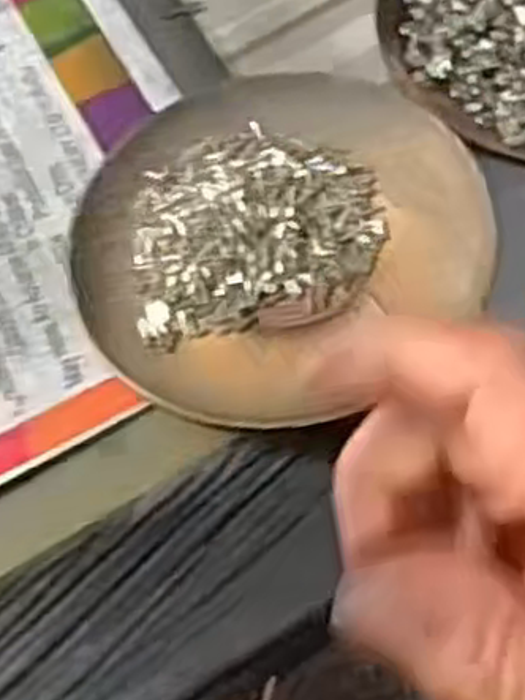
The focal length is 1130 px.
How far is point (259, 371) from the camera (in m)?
0.31
